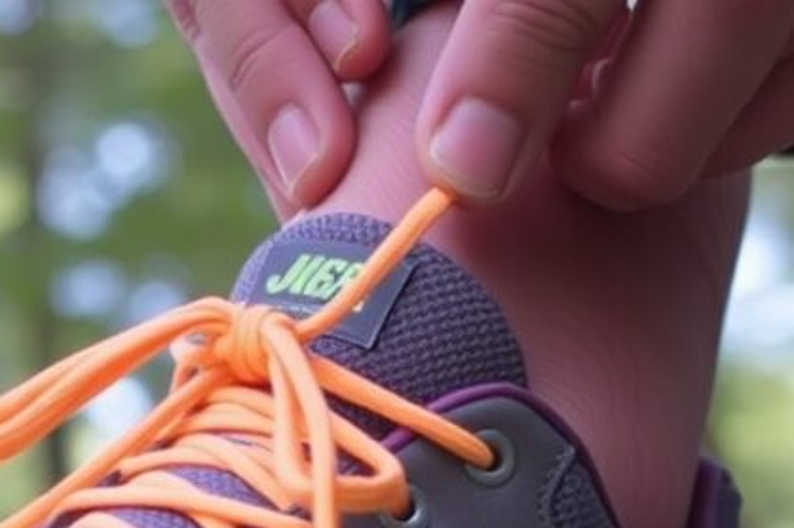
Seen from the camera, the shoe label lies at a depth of 62.3 cm.
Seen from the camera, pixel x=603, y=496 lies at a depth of 62.8 cm.
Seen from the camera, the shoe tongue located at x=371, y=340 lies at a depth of 61.9 cm.
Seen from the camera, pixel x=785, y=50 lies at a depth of 60.8 cm.
